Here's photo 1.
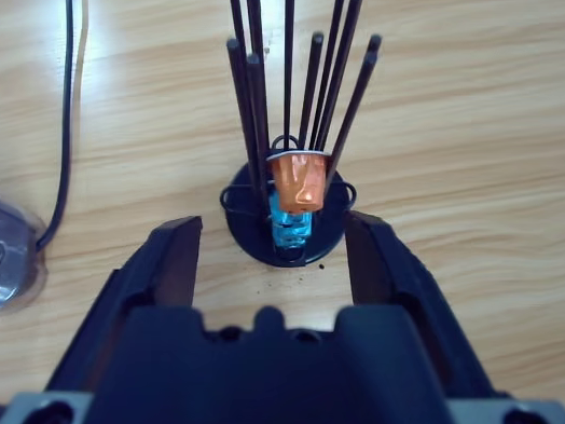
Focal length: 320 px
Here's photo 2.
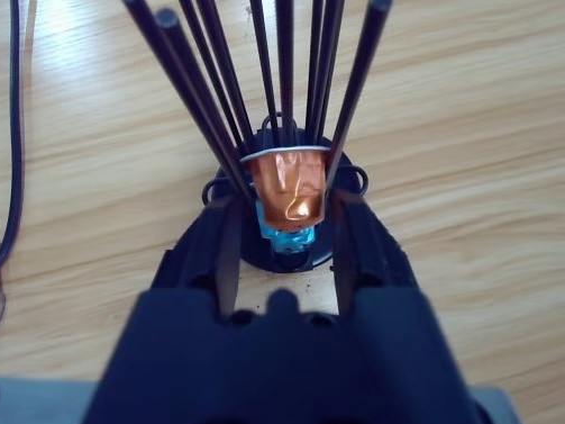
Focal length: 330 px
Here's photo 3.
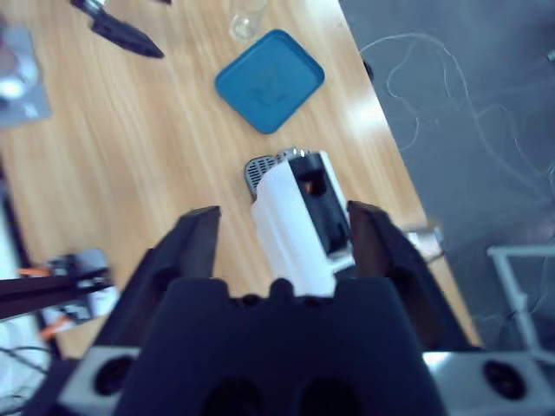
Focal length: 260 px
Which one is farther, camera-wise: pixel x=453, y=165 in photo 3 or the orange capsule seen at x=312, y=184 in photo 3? pixel x=453, y=165 in photo 3
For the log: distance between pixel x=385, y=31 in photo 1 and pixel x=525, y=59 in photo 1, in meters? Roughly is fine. about 0.15m
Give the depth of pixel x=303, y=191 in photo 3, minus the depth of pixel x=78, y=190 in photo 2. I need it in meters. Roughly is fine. 0.08m
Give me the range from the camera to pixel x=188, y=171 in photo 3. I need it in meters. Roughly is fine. about 0.51m
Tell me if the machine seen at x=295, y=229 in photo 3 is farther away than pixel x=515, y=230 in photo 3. no
